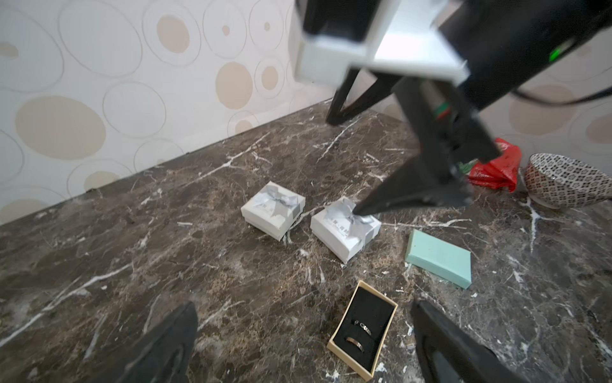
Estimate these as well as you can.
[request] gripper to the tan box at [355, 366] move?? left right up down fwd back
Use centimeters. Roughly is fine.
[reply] right: 5 centimetres, down: 16 centimetres, forward: 5 centimetres
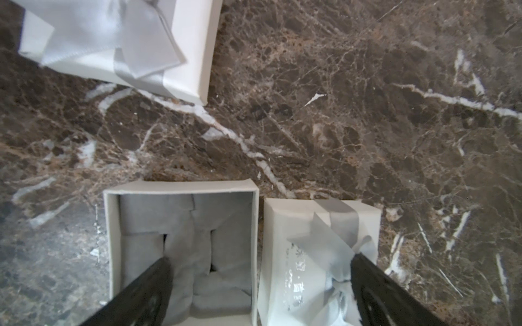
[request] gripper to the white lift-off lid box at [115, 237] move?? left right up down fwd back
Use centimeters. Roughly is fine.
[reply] left: 7 centimetres, up: 2 centimetres, back: 0 centimetres
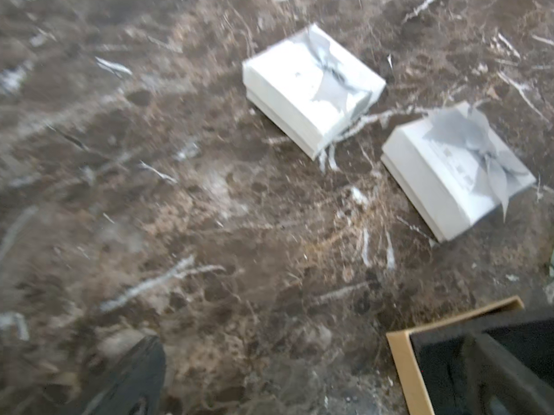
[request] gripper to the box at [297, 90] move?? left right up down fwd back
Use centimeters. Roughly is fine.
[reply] left: 1 centimetre, up: 5 centimetres, forward: 14 centimetres
